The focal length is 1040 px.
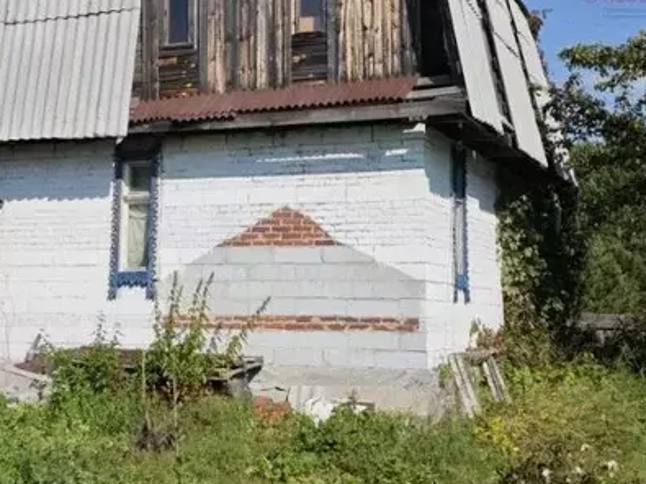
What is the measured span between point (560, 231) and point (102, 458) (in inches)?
452

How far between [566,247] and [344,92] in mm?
7351

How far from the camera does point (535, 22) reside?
20602 mm

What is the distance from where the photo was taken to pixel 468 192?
47.3 ft

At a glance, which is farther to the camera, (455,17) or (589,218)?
(589,218)

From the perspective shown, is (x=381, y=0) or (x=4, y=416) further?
(x=381, y=0)

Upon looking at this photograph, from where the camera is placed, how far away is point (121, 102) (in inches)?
523

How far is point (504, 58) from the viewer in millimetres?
14875

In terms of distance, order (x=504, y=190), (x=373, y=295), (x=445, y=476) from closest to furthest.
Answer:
(x=445, y=476) < (x=373, y=295) < (x=504, y=190)

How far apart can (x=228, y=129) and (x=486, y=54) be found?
3.60 metres

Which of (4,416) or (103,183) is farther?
(103,183)

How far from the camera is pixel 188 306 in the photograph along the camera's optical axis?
12968 mm

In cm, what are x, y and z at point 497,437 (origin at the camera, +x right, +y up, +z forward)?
(178, -201, 1094)

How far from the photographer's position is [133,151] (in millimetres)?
13508

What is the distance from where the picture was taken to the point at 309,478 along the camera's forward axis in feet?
28.9

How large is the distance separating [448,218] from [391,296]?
5.42 feet

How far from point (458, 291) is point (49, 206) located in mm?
5577

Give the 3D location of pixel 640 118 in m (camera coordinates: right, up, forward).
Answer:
(4.60, 1.81, 15.81)

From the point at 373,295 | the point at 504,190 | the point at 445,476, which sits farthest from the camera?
the point at 504,190

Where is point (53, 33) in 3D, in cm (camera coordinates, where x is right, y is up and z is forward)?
(-371, 287, 1404)

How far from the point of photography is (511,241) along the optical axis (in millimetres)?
16247

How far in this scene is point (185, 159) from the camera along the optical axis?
1328 cm

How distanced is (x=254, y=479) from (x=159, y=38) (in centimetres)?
701
